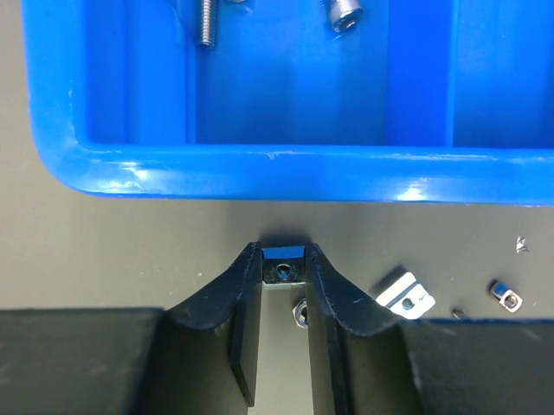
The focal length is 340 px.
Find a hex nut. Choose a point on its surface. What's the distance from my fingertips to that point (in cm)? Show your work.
Where the fingertips would meet: pixel (283, 251), depth ~ 14.9 cm
Hex nut: pixel (300, 313), depth ~ 15.3 cm
Forward = object depth - fingertip depth = 15.3 - 14.9 = 0.4 cm
Right of the fingertips ~ 0.8 cm
Down from the fingertips ~ 2.9 cm
Total distance = sqrt(forward**2 + right**2 + down**2) = sqrt(0.4**2 + 0.8**2 + 2.9**2) = 3.0 cm
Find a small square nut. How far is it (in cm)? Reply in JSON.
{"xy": [283, 273], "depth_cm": 14.3}
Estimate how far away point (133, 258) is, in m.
0.155
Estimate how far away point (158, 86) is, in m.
0.104
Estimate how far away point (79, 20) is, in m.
0.064
